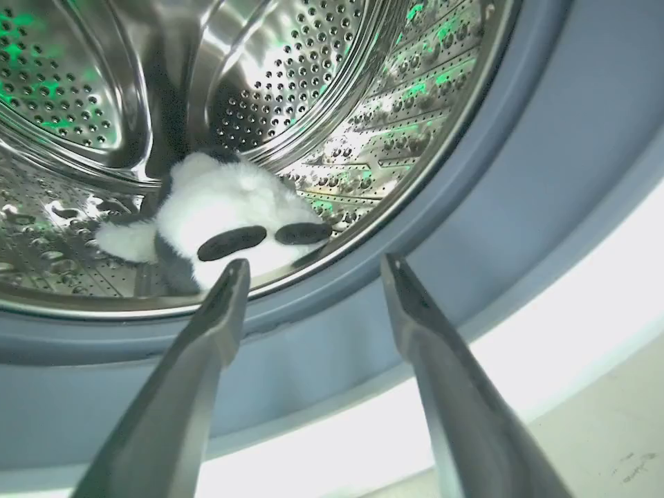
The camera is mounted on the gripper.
[INFO] the spot at (233, 249) z-depth: 21.1 cm
[INFO] the spot at (458, 205) distance from viewpoint: 19.1 cm
[INFO] the spot at (431, 238)/the spot at (541, 83) closer to camera: the spot at (541, 83)
[INFO] the spot at (290, 238) distance to camera: 21.5 cm
